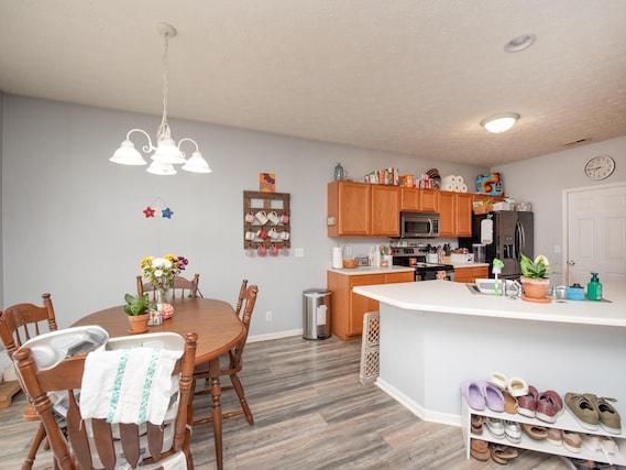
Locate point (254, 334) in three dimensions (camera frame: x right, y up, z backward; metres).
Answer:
(-0.73, -1.26, -3.51)

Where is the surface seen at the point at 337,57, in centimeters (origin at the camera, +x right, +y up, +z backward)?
(19, 131, -201)

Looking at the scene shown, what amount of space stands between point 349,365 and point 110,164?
10.7 feet

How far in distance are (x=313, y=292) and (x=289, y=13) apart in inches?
114

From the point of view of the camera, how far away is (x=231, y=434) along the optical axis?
6.09 feet

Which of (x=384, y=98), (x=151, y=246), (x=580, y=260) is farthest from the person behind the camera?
(x=580, y=260)

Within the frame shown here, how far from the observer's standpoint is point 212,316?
1.94m

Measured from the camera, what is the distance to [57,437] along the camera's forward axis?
3.11ft

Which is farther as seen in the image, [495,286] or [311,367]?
[311,367]

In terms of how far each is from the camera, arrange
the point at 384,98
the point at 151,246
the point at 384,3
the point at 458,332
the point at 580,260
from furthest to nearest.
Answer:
the point at 580,260 > the point at 151,246 > the point at 384,98 > the point at 458,332 > the point at 384,3

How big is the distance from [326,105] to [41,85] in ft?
8.29

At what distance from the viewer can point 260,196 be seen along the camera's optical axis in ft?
11.5

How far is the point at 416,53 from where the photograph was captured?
1932mm

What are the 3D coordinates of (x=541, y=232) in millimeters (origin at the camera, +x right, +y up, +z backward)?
(3819, 35, -4299)

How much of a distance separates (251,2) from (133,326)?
1.95 m

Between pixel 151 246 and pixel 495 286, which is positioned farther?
pixel 151 246

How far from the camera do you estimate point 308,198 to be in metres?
3.79

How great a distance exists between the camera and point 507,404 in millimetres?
1572

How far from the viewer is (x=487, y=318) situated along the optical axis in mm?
1748

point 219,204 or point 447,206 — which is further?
point 447,206

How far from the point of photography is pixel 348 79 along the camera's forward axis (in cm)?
229

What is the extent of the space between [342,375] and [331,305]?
3.94 ft

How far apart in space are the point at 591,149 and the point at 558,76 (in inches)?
99.0
